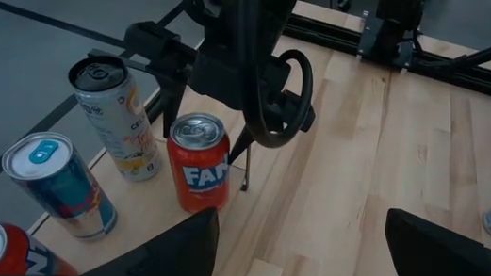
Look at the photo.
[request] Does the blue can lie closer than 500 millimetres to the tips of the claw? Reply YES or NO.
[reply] YES.
